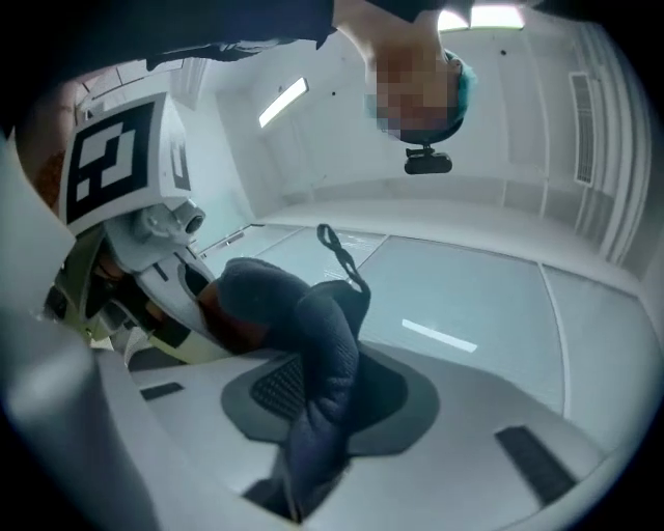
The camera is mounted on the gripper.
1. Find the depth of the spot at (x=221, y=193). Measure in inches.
It's about 101.8 in away.
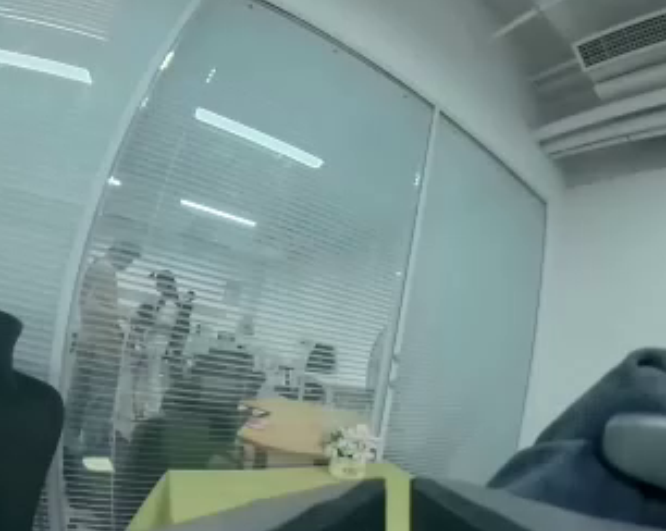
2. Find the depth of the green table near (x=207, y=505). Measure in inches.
It's about 26.1 in away.
